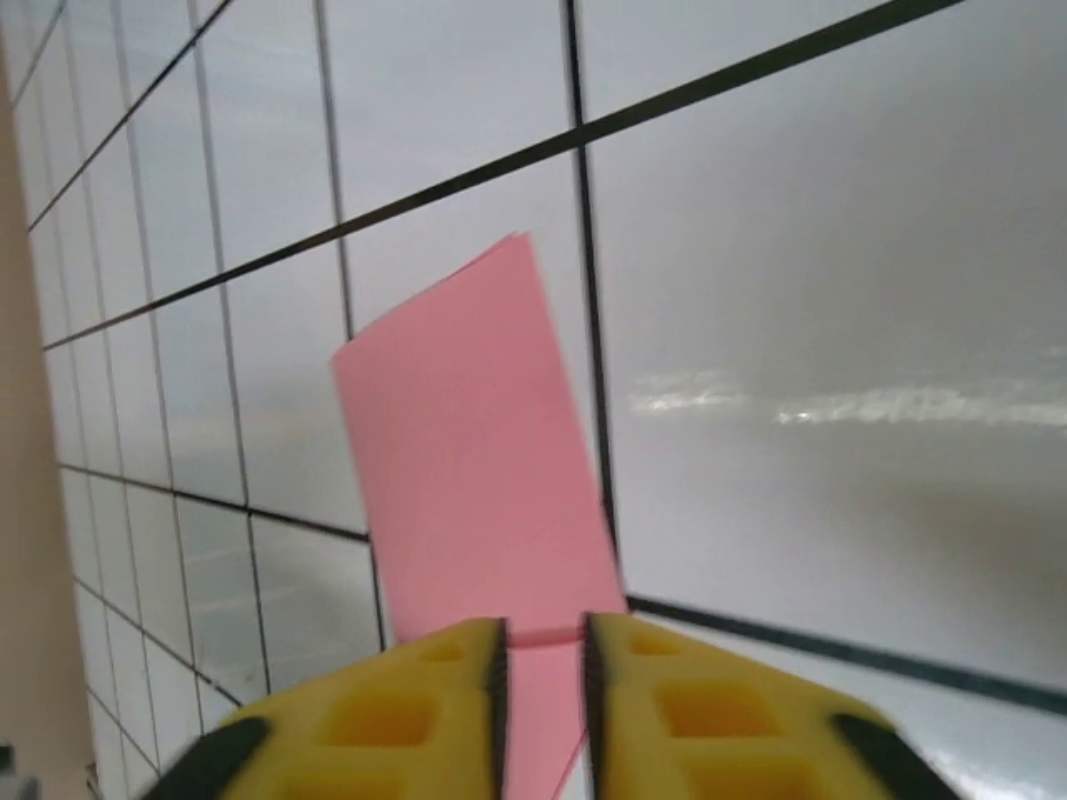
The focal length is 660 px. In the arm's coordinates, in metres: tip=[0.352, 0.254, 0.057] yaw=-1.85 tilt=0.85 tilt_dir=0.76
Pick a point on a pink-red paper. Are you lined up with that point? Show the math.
Pink-red paper: at (464, 434)
Where the gripper would land if lowered vertically: (718, 569)
Gap right in the image ≈ -0.074 m
Gap up in the image ≈ 0.021 m
Image right, in the arm's axes = (cos(yaw), sin(yaw)) = (cos(-1.85), sin(-1.85)) = (-0.276, -0.961)
Image up, in the arm's axes = (-sin(yaw), cos(yaw)) = (0.961, -0.276)
Move = gap right × image right + gap up × image up = -0.074 × (-0.276, -0.961) + 0.021 × (0.961, -0.276) = (0.041, 0.065) m
Goal = tip + move = (0.352, 0.254) + (0.041, 0.065) = (0.393, 0.319) m
Distance to move = √(0.041² + 0.065²) = 0.077 m
Lined up (within 0.02 m)? 0.077 ≥ 0.02, so no
